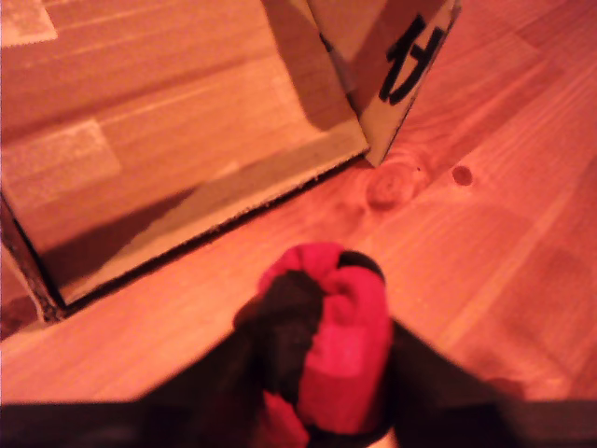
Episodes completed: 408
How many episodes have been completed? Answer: 408 episodes have been completed.
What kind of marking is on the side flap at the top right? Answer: Thick black handwritten strokes
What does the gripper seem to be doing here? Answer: Moving a bundle of cloth
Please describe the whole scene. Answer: A gripper's dark jaws are at the bottom of the view, with a red and black bundle that looks like cloth between them. Beyond it is an open cardboard box resting on a wooden surface with visible knots. The lighting gives everything a warm, reddish tint.
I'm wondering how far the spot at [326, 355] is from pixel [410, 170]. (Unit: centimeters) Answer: 13.5
